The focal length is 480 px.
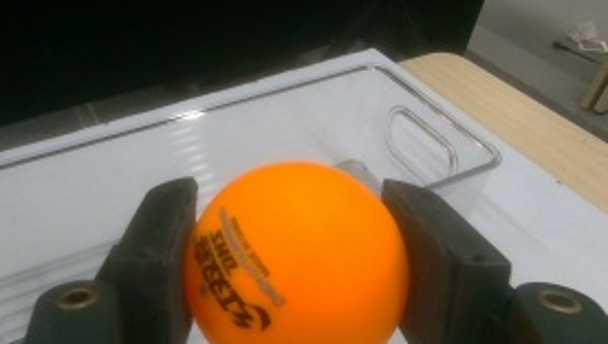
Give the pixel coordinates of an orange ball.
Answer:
(296, 274)

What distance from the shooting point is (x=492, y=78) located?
0.470 meters

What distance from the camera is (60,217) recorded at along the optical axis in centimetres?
23.4

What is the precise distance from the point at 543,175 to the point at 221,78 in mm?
1100

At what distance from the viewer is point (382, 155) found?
30.9 centimetres

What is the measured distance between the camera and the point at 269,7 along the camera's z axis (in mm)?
1223

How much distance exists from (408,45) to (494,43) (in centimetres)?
69.7

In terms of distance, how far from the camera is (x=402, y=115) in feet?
0.930

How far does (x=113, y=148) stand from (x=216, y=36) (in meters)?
1.044

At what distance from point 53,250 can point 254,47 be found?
43.68 inches

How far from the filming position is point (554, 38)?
6.668 ft

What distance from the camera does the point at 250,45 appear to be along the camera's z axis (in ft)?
4.193

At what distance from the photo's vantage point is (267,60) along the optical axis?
1360 mm

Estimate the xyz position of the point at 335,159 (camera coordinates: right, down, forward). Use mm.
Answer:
(20, -8, 324)

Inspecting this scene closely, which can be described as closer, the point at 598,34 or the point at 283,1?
the point at 283,1

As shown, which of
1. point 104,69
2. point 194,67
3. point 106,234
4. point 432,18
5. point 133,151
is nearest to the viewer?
point 133,151

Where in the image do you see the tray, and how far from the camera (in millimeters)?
(142, 153), 237 millimeters

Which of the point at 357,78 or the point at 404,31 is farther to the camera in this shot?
the point at 404,31

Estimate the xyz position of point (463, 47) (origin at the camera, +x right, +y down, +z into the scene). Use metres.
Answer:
(0.462, -0.365, 1.480)
